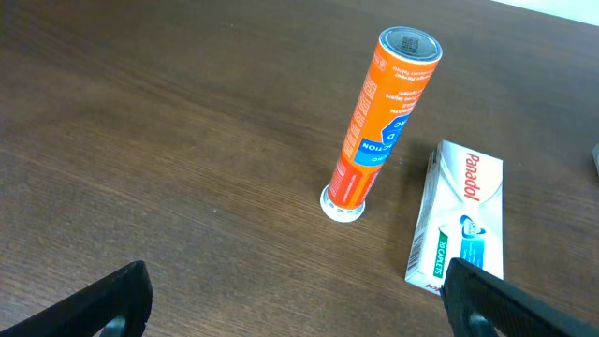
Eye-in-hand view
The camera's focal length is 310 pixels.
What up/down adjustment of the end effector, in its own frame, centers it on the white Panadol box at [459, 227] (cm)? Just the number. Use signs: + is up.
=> -5.4
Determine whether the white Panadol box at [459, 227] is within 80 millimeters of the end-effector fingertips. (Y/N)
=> N
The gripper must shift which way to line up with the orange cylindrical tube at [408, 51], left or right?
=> right
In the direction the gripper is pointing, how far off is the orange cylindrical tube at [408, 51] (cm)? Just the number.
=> 6.7
